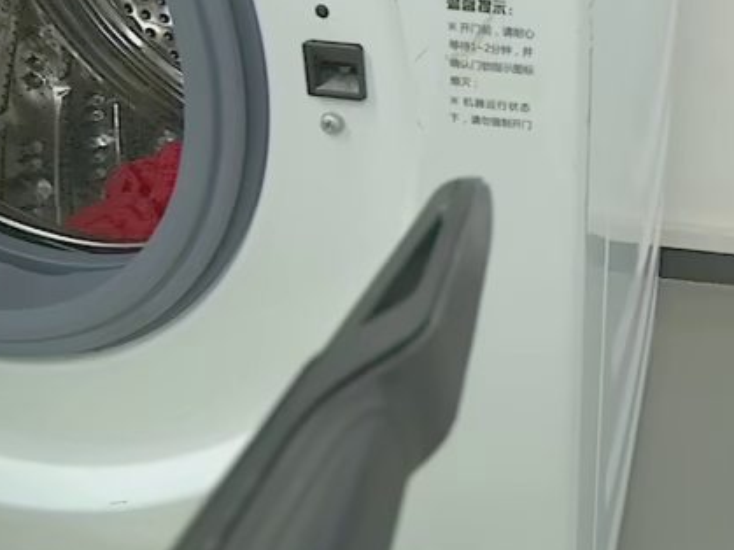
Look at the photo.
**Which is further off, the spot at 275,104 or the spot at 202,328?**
the spot at 202,328

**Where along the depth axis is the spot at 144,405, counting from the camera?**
487 mm

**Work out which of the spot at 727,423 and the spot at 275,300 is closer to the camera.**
the spot at 275,300

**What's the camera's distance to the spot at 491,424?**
383 mm

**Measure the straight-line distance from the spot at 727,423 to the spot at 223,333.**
554 mm

